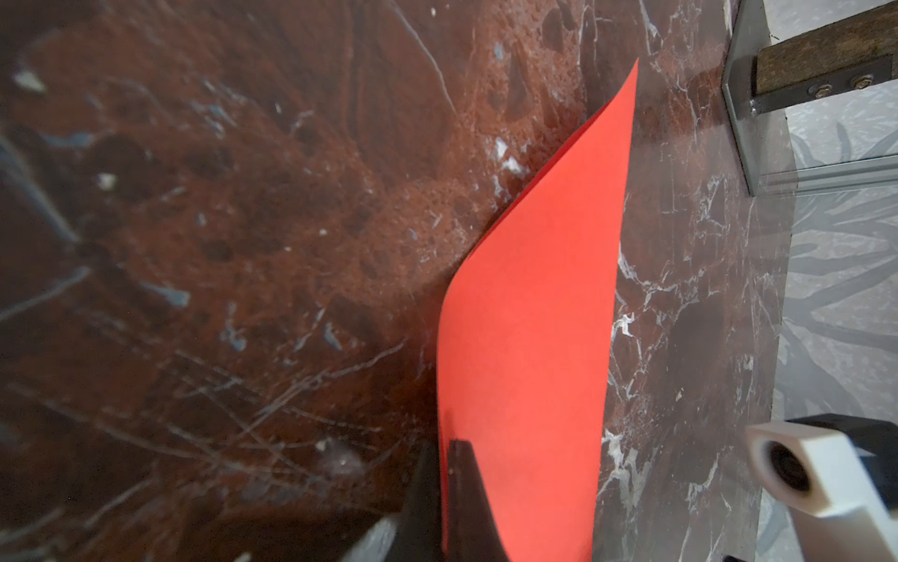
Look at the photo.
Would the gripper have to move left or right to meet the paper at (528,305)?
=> right
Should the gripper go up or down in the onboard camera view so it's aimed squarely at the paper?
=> up
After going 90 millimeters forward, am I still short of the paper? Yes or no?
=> no
